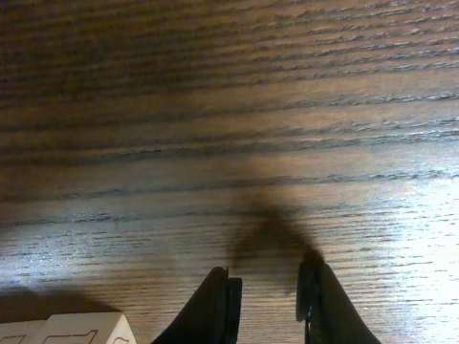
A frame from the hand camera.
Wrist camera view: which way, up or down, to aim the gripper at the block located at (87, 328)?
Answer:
In the picture, down.
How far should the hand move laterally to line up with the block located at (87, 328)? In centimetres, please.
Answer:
Estimate: 5.6 centimeters left.
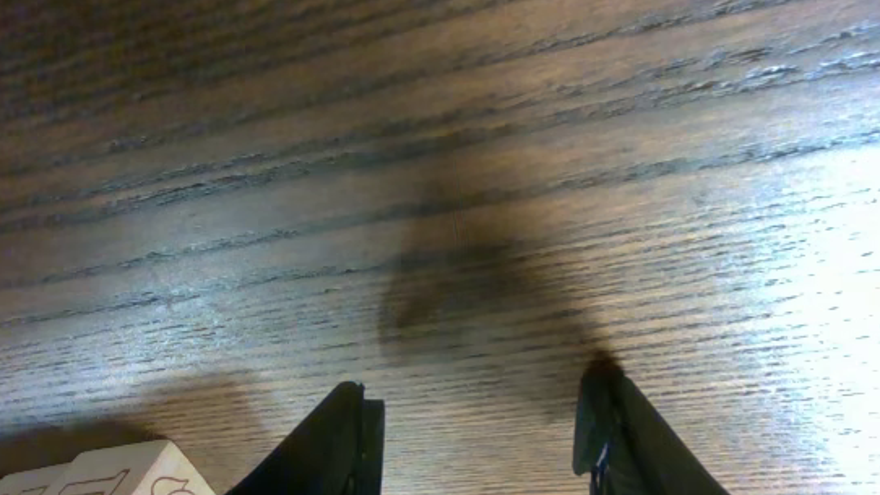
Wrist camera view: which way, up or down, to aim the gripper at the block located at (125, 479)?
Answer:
In the picture, down.
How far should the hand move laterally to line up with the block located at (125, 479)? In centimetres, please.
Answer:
Estimate: 7.1 centimeters left.
